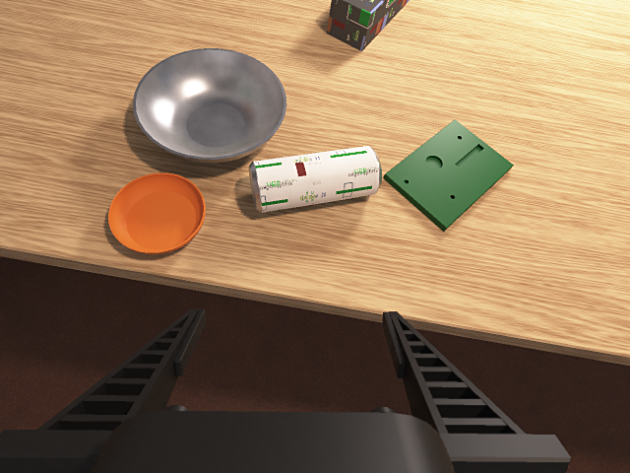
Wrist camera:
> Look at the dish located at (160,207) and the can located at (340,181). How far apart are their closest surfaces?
~0.050 metres
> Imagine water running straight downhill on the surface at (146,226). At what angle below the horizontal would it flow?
~0 degrees
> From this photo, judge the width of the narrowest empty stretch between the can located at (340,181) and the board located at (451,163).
~0.019 metres
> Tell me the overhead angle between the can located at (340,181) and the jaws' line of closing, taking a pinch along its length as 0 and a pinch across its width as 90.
~15 degrees
